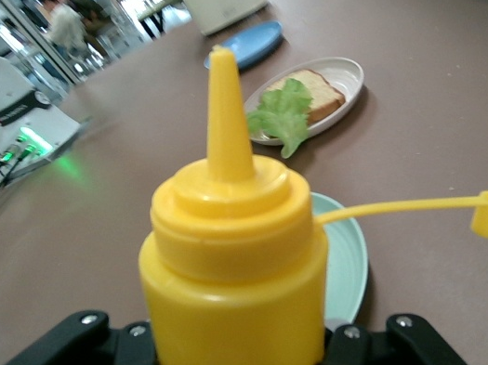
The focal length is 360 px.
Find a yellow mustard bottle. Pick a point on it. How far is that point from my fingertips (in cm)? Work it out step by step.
Where the fingertips would meet: pixel (256, 299), depth ≈ 16.4 cm
Yellow mustard bottle: pixel (233, 254), depth ≈ 7.1 cm
Forward = object depth - fingertip depth = 7.1 - 16.4 = -9.3 cm
Right of the fingertips ≈ 0.2 cm
Down from the fingertips ≈ -4.3 cm
Total distance = sqrt(forward^2 + right^2 + down^2) = sqrt((-9.3)^2 + 0.2^2 + (-4.3)^2) = 10.2 cm
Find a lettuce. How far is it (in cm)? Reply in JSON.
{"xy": [279, 116], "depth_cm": 46.8}
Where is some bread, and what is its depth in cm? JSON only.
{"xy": [328, 99], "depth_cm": 49.0}
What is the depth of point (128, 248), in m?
0.477
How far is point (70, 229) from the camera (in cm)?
58.8
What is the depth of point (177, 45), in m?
1.226
